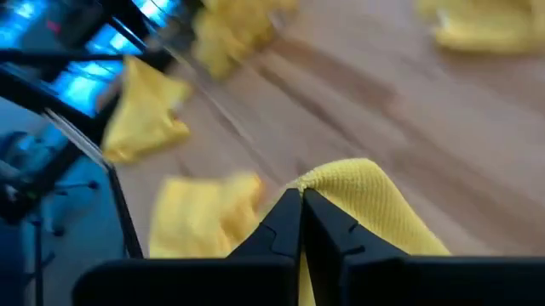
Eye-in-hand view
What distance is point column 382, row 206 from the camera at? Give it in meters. It's roughly 0.117 meters from the lens.
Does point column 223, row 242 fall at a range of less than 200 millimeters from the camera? no
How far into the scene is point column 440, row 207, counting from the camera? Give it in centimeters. The depth is 26.0 centimeters.
